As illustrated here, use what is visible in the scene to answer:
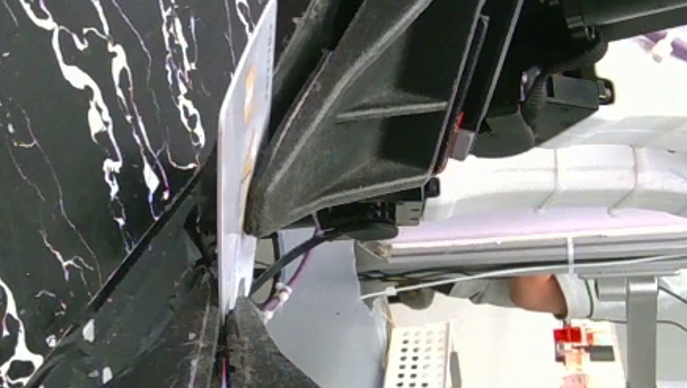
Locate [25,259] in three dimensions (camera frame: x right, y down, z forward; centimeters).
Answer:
(-15.2, 3.1, 30.5)

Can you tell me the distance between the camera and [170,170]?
0.45 m

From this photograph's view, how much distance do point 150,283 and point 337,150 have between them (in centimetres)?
27.1

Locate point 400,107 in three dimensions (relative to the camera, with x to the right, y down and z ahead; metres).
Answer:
(0.014, -0.023, 0.190)

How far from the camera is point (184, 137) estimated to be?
47.2 cm

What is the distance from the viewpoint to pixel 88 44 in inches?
14.68

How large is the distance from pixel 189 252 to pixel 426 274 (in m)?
0.47

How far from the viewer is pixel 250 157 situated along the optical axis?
0.486ft

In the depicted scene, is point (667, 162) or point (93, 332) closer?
point (93, 332)

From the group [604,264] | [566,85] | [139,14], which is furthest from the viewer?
[604,264]

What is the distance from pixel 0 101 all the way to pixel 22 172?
1.38 inches

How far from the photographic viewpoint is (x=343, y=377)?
2.533ft

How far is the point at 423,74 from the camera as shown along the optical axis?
0.651ft

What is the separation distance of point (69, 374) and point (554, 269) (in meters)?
0.64

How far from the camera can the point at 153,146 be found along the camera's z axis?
0.43 meters

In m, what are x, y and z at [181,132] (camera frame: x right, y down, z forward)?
(-0.114, -0.043, 0.469)

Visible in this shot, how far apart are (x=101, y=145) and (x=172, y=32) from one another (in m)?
0.13

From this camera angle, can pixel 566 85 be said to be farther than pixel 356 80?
Yes

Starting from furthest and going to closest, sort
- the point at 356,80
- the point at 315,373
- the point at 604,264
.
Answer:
the point at 604,264, the point at 315,373, the point at 356,80

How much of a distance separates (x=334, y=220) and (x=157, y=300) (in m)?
0.15

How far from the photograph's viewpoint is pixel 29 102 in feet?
1.05

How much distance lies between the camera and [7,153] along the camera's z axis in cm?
30.1

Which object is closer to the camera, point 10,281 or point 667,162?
point 10,281
